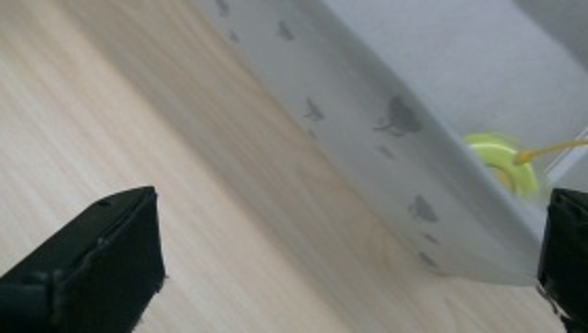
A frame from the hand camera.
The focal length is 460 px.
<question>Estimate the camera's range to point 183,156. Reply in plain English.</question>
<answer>Seen from the camera, point 183,156 lies at a depth of 15.0 inches.</answer>
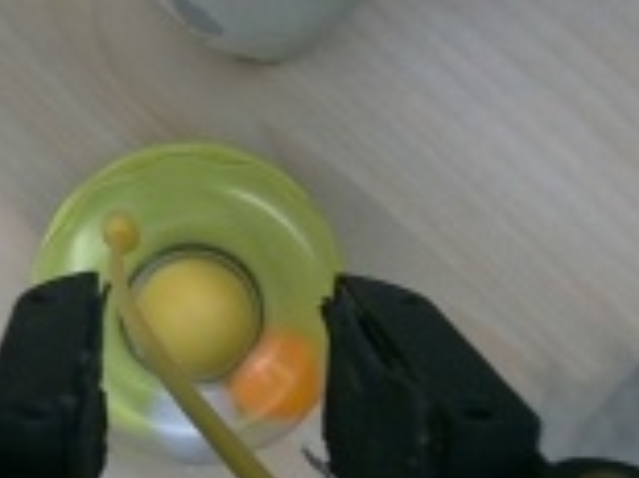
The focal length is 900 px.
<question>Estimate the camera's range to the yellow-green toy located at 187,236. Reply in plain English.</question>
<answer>Seen from the camera, the yellow-green toy located at 187,236 lies at a depth of 9.0 inches.</answer>
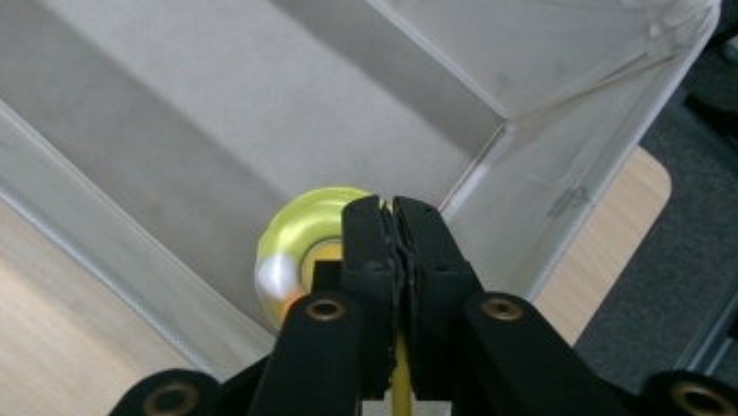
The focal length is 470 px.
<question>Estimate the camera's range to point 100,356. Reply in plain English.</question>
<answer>Seen from the camera, point 100,356 lies at a depth of 13.3 inches.</answer>
